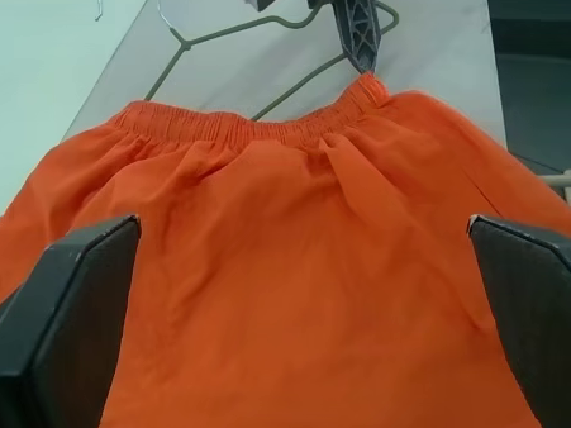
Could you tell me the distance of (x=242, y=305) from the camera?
298 millimetres

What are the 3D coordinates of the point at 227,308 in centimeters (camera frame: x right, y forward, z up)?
(-3.5, 29.9, -5.6)

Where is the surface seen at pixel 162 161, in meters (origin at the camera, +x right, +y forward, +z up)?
(-0.092, 0.369, 0.039)

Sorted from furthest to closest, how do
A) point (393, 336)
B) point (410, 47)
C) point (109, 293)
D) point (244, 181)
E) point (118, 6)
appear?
point (118, 6), point (410, 47), point (244, 181), point (393, 336), point (109, 293)

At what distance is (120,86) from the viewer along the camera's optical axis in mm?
524

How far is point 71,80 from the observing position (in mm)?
564

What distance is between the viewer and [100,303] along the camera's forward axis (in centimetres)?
7.8

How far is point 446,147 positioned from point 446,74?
12.7 cm

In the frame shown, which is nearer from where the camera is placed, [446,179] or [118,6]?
[446,179]

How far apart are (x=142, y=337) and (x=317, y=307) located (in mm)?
109

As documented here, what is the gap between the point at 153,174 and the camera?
363mm

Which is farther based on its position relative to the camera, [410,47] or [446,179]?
[410,47]

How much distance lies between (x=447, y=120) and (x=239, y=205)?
141 millimetres

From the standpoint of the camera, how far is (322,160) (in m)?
0.343

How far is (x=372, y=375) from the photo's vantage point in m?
0.254

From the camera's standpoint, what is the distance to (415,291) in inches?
10.64

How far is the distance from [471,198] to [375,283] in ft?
0.234

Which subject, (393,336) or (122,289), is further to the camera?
(393,336)

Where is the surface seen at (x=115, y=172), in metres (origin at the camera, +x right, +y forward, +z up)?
(-0.129, 0.372, 0.031)

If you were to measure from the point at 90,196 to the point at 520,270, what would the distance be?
0.337 m

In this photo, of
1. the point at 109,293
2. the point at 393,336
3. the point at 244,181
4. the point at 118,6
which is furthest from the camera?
the point at 118,6

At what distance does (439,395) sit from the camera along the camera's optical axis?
0.789ft

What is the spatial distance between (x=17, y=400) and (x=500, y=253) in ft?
0.275
